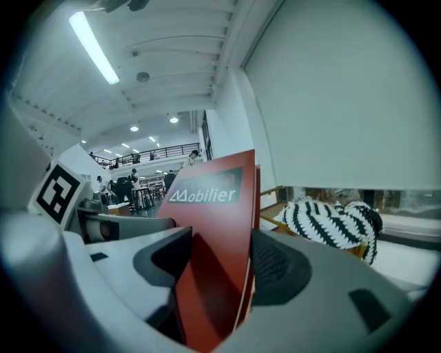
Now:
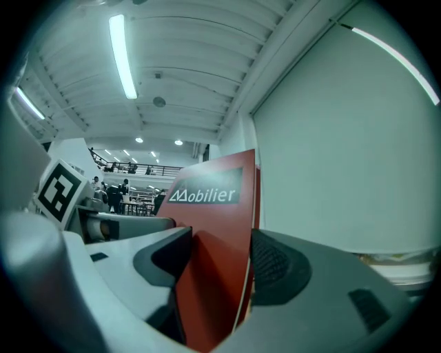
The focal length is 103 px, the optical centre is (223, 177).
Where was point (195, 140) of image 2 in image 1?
[190, 108]
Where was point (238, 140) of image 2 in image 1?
[234, 99]
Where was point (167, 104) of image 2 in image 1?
[152, 78]
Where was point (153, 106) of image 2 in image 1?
[138, 84]
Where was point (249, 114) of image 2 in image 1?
[240, 67]
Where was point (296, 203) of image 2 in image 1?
[304, 143]
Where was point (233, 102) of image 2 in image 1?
[220, 59]
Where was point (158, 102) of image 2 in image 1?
[141, 77]
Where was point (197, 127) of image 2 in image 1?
[188, 95]
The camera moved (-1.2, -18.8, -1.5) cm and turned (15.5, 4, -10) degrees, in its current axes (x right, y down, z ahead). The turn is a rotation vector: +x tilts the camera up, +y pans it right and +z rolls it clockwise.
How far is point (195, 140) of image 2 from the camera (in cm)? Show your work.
Match in image 1: (190, 108)
Lens distortion: too large to triangulate
Depth by eye ≈ 241.7 cm
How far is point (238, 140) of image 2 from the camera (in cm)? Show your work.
Match in image 1: (234, 99)
Lens distortion: too large to triangulate
Depth by eye ≈ 159.5 cm
